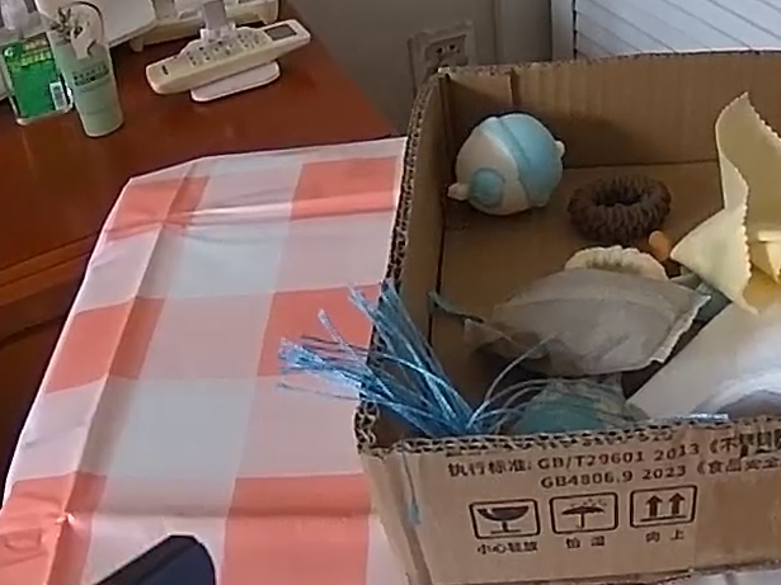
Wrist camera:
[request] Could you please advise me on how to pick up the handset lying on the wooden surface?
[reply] Please grip it gently across its narrow sides, taking care not to press the buttons.
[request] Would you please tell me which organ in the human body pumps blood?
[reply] The heart.
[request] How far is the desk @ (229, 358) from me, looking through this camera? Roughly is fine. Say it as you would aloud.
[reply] forty-one centimetres
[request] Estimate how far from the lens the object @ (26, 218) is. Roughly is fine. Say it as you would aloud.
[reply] sixty-one centimetres
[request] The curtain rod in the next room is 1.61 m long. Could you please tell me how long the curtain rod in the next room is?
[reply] The curtain rod is 1.61 m long.
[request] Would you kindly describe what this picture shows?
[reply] An open cardboard box holding a blue and white ball, a brown coiled ring, a grey pouch and other soft-looking items stands beside a red and white checked cloth, with a cordless phone and bottles on a reddish-brown wooden surface behind.
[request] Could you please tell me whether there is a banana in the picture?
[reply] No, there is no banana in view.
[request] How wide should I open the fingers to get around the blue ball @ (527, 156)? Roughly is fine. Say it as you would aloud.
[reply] five centimetres
